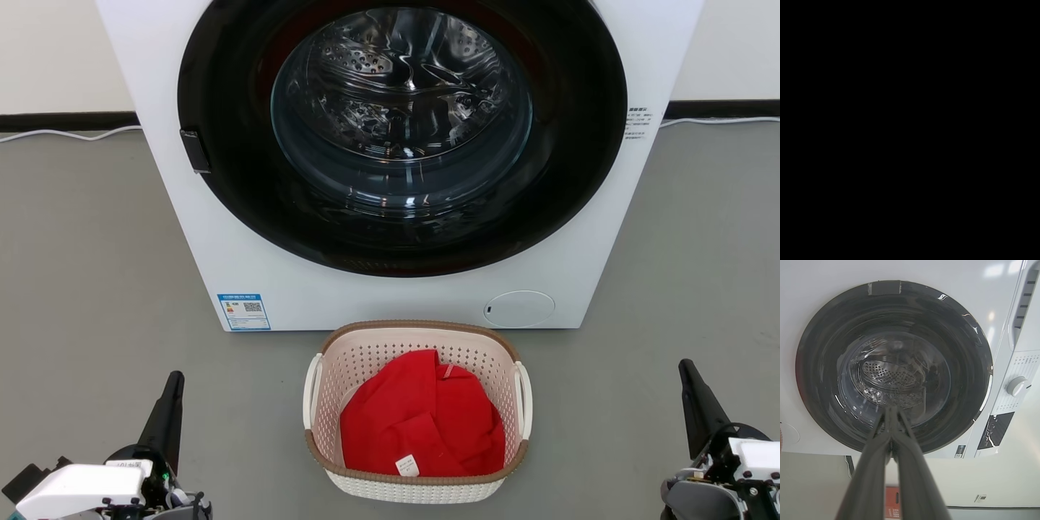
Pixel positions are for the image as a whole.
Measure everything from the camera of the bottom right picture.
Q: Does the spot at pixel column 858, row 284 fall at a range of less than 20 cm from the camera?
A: No.
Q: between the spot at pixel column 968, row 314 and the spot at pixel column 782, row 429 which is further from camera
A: The spot at pixel column 782, row 429.
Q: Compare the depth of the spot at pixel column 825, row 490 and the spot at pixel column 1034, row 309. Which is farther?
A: The spot at pixel column 825, row 490.
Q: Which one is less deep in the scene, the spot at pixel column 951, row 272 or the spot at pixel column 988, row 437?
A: The spot at pixel column 951, row 272.
